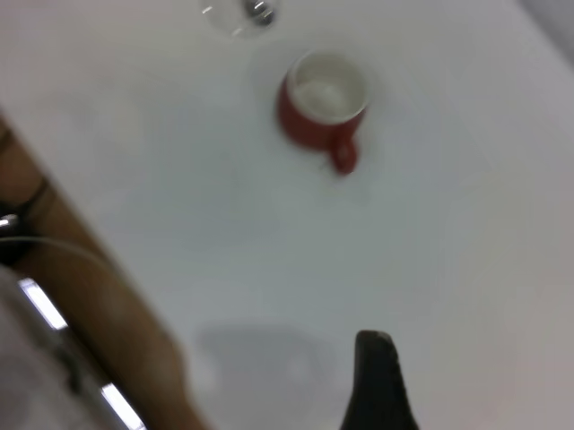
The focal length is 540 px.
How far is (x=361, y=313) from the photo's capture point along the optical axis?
0.572 m

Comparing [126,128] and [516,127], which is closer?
[126,128]

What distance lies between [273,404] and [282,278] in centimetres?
12.6

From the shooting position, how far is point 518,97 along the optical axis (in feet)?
2.090

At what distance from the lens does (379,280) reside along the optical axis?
1.903 feet

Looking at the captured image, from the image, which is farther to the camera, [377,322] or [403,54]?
[403,54]

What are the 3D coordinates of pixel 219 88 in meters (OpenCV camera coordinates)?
(-0.069, -0.145, 0.602)

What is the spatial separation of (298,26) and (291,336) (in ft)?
1.139

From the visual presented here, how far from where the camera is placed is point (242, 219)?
0.578 metres

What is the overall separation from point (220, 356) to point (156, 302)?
85mm

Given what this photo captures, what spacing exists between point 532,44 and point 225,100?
1.216ft

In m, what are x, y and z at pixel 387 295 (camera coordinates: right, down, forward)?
(0.111, 0.080, 0.578)

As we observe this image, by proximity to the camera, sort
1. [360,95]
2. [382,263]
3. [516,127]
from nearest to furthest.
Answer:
[360,95], [382,263], [516,127]

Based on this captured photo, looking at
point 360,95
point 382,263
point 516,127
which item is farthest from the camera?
point 516,127

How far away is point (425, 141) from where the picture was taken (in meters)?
0.614

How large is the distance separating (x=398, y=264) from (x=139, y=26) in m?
0.384

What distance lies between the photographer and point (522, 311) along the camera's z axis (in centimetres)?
58.9

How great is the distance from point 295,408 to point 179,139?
0.998ft

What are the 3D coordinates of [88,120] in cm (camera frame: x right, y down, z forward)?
(-20.4, -10.5, 58.0)

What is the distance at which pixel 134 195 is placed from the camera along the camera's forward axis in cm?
57.1

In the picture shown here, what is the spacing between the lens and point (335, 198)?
0.592 m

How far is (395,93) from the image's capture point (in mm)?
622
